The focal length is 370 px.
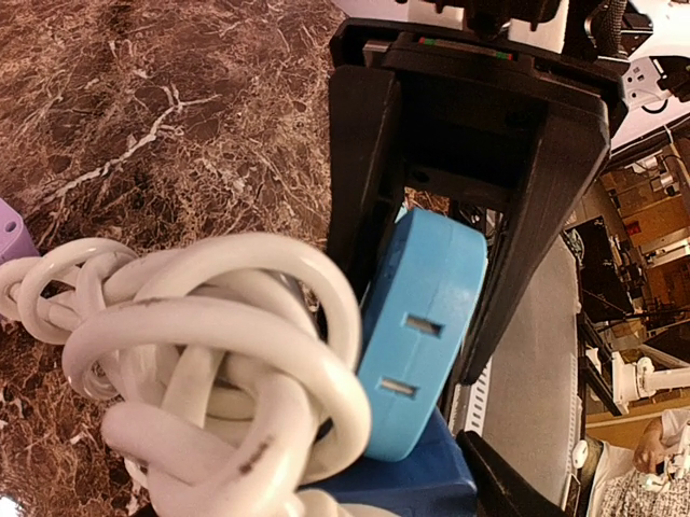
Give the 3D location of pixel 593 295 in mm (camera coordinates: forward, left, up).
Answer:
(2943, -2467, -340)

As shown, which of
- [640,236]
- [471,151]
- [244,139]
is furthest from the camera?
[640,236]

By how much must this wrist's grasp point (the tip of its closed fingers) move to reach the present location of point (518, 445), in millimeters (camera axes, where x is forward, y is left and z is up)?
(339, -253, -206)

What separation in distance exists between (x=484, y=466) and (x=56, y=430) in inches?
8.73

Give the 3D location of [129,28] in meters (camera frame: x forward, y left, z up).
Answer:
(0.265, 0.195, 0.219)

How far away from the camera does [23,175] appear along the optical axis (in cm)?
18.4

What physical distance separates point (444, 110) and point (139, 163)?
228 mm

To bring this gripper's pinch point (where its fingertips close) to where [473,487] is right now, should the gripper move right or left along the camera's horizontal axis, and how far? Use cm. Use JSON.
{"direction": "right", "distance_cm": 2.7}

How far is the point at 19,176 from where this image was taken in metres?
0.182

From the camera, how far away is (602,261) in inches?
110.86

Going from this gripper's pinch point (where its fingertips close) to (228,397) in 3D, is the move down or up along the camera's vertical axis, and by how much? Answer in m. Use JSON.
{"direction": "up", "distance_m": 0.029}

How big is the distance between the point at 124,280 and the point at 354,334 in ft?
0.176

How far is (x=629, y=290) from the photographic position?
10.087ft

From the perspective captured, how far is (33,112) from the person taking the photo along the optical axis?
0.195 m

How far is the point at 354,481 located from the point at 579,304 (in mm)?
901

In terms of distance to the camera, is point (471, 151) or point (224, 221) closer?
point (471, 151)

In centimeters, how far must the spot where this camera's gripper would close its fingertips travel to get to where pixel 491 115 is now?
10.7

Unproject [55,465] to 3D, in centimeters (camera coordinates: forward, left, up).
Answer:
(14.9, 16.4, -12.0)

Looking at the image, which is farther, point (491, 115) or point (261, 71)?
point (261, 71)

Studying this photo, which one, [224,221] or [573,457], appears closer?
[224,221]

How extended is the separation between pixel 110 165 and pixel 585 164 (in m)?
0.276

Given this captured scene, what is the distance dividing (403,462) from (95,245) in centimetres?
10.3

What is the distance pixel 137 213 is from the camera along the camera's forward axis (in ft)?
0.763

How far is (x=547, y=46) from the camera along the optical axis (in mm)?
108

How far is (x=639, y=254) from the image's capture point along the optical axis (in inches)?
154.90

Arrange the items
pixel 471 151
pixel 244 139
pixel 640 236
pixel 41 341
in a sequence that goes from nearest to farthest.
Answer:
pixel 471 151 → pixel 41 341 → pixel 244 139 → pixel 640 236

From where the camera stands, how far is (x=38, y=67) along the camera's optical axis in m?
0.202
